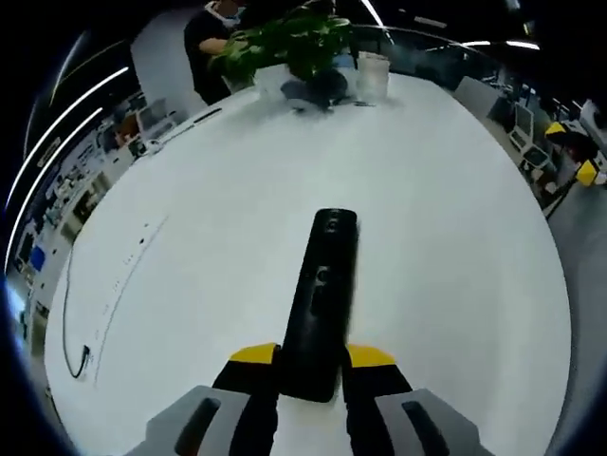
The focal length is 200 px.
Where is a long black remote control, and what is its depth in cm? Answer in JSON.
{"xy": [313, 349], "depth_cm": 10.7}
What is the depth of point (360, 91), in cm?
40.3
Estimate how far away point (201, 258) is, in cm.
18.3
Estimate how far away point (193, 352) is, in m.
0.129
